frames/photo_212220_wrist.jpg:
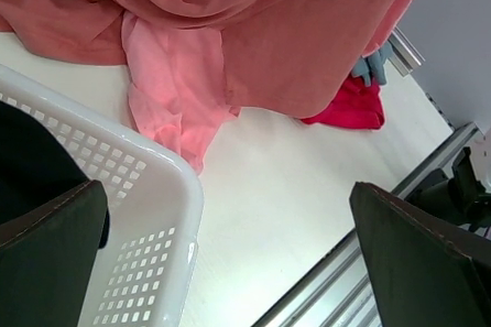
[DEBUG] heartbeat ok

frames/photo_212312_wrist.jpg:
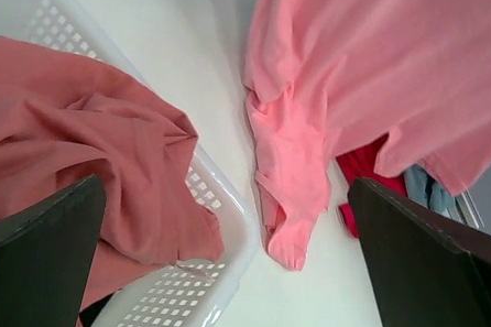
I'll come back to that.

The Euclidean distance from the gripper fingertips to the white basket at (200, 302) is 214 millimetres.
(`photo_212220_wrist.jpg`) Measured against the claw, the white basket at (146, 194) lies left.
